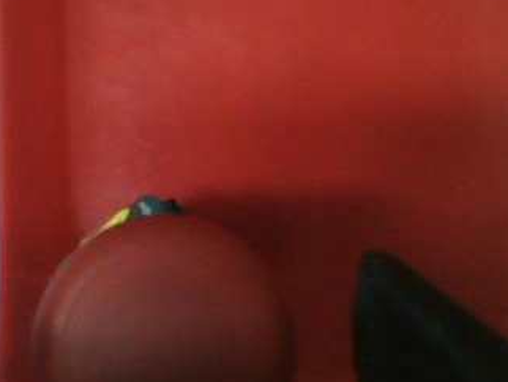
Verify: TCP axis passes within 0.025m of the red tray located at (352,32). Reply YES or NO. NO.
How far would my fingertips travel in a straight line to get to the red button? Give it in m. Tell me briefly. Close to 0.009m.
would 0.06m of forward travel leave the gripper short of the red tray
Reply YES or NO. YES.
